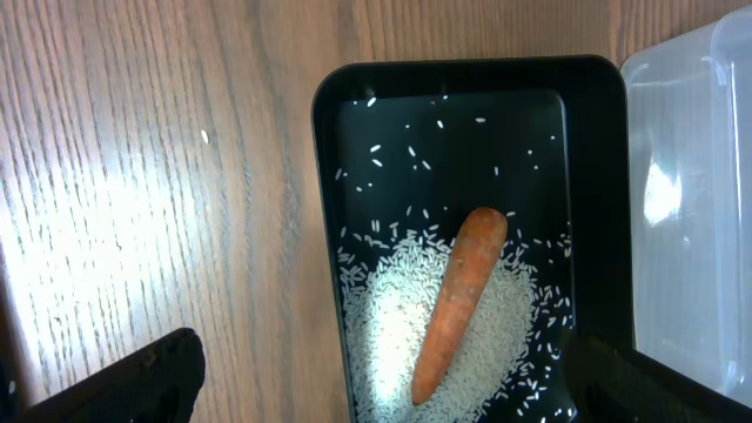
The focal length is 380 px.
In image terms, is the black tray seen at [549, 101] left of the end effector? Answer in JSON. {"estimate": false}
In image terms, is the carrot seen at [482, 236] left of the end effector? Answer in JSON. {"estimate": false}
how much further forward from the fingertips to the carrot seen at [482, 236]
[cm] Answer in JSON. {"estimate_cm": 12}
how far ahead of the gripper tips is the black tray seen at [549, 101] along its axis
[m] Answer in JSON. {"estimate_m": 0.19}
